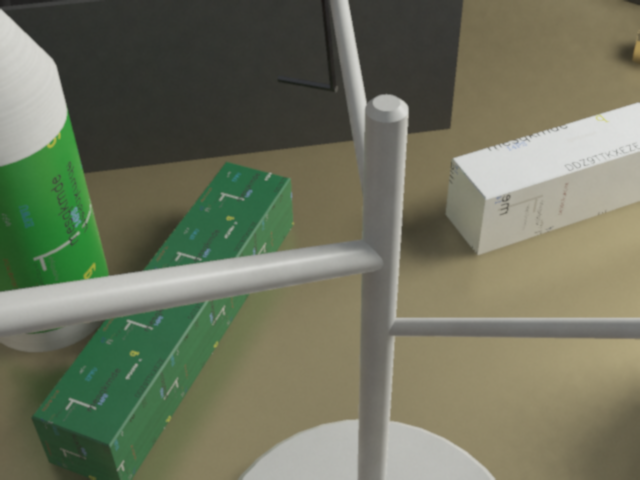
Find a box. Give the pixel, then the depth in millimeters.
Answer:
[161,345], 445 millimeters

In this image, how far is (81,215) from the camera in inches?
18.09

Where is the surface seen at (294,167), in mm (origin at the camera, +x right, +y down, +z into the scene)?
(-16, -46, 598)

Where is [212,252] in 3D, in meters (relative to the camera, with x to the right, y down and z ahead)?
(-0.056, 0.007, 0.489)

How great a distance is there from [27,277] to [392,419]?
0.191 m

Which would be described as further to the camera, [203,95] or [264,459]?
[203,95]

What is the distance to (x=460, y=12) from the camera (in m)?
0.562

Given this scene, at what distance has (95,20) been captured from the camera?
1.721 feet

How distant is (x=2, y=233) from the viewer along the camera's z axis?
0.432 m

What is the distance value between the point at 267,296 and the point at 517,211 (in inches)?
5.84

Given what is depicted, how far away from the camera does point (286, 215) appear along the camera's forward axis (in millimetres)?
542

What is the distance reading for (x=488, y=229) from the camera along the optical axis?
1.725ft

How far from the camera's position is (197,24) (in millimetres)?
537

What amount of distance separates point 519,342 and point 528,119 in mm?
196

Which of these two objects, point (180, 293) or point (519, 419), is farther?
point (519, 419)

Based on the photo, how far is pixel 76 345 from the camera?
0.496 metres

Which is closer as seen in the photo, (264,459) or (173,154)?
(264,459)

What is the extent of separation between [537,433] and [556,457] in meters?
0.015
